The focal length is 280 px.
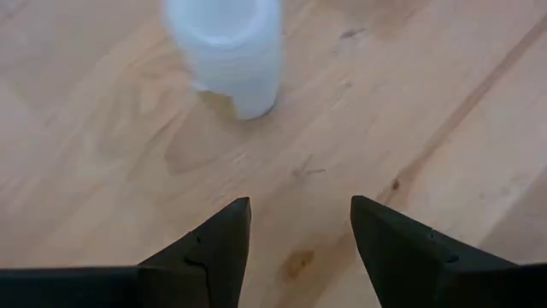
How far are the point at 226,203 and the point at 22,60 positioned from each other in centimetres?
12.7

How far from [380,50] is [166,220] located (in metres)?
0.134

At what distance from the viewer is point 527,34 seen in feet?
0.453

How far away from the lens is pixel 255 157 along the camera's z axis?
133 mm

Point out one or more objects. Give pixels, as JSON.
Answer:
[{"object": "small white bottle", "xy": [230, 52]}]

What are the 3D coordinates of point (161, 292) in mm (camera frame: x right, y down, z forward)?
(-17, 20, 41)

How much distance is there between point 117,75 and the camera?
5.43 inches

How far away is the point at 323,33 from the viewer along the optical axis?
13.9 centimetres

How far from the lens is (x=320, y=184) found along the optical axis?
0.433 feet

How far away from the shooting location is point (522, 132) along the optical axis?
0.134 m

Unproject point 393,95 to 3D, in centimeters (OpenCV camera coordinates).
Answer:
(5.8, -3.0, 13.6)

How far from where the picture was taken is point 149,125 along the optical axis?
13.5cm

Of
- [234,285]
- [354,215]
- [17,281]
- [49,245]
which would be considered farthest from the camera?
[49,245]

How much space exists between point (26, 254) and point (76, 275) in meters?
0.137

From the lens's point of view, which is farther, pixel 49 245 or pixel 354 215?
pixel 49 245

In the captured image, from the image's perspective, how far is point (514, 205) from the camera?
0.428 ft

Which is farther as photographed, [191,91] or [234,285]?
[191,91]

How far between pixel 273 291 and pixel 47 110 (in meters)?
0.142
